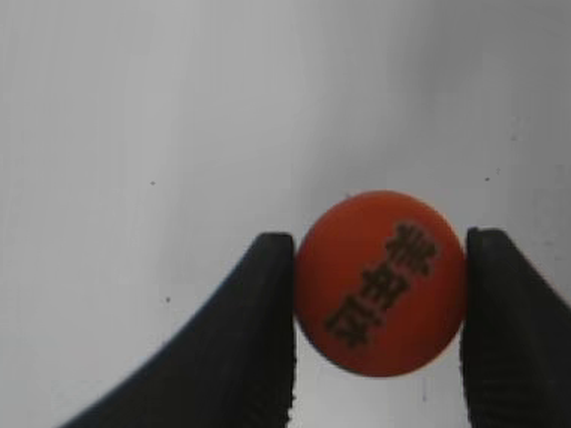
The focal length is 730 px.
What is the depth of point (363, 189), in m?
0.184
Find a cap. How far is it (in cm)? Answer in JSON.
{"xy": [379, 283], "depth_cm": 11.5}
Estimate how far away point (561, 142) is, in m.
0.184
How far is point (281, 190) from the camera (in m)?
0.184
